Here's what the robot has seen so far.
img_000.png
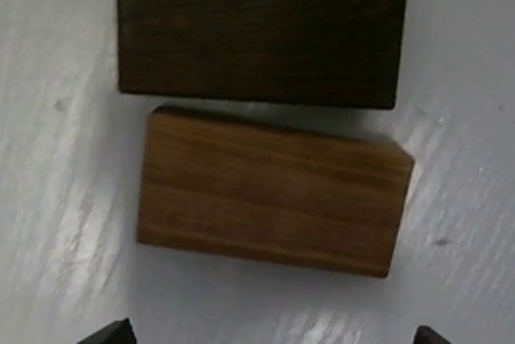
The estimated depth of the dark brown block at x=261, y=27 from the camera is 13.2cm.
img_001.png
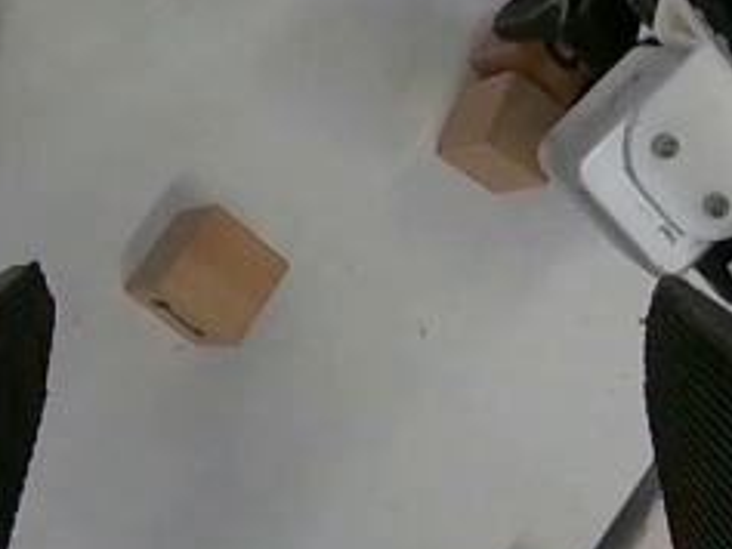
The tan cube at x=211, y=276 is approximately 3.8cm in width.
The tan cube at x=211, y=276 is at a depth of 34.4cm.
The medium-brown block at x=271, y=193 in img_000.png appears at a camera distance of 14.4cm.
